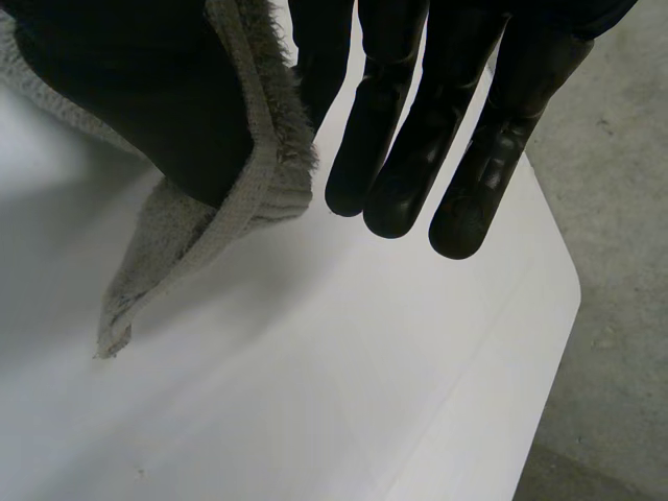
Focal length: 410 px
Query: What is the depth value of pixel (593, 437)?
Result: about 0.752 metres
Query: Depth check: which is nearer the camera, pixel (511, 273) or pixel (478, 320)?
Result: pixel (478, 320)
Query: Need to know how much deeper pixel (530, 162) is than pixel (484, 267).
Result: about 0.203 metres
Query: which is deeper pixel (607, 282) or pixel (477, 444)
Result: pixel (607, 282)
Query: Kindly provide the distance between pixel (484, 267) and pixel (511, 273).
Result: about 0.064 metres
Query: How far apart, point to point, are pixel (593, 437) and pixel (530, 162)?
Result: about 0.528 metres
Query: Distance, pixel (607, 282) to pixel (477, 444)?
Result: about 0.423 metres
